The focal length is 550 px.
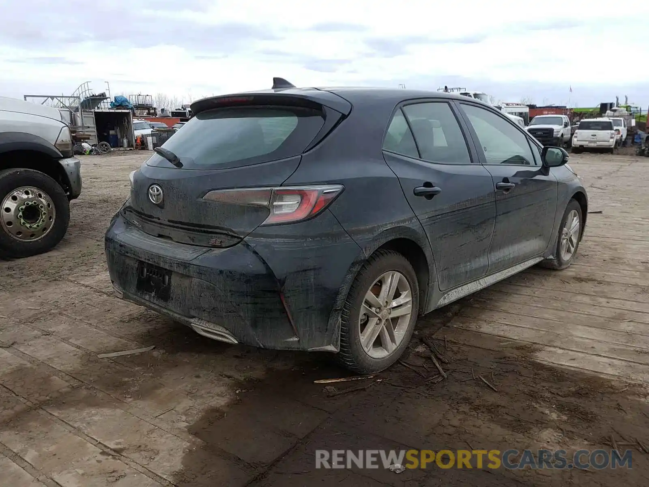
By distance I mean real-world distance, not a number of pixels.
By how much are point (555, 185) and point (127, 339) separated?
3678mm

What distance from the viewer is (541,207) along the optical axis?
15.0 ft

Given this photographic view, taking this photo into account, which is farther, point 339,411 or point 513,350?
point 513,350

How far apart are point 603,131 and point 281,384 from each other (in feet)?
89.7

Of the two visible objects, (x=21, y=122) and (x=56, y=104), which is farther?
(x=56, y=104)

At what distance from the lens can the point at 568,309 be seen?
435 centimetres

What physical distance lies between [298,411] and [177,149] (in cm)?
170

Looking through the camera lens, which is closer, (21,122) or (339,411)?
(339,411)

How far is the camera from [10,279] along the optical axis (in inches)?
203

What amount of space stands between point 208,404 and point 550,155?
11.4 ft

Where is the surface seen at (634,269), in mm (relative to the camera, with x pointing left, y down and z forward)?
(-3018, 251, 5391)

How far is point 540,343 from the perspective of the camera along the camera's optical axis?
371 cm

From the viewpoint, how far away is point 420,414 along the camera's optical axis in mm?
2836

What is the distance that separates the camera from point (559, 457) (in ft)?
8.14

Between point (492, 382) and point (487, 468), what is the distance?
82cm

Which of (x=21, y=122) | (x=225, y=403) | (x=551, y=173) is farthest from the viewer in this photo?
(x=21, y=122)

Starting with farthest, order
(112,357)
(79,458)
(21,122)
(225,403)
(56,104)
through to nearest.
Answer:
(56,104) → (21,122) → (112,357) → (225,403) → (79,458)

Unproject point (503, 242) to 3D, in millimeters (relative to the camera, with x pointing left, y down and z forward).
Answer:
(-1356, -5, 4180)

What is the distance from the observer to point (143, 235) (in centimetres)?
331

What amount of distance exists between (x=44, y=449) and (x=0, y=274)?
3349 millimetres

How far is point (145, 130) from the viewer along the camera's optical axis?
31.1m

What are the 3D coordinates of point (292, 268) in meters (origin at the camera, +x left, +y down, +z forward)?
(0.16, 0.12, 2.72)

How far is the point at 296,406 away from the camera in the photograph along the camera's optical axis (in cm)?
293
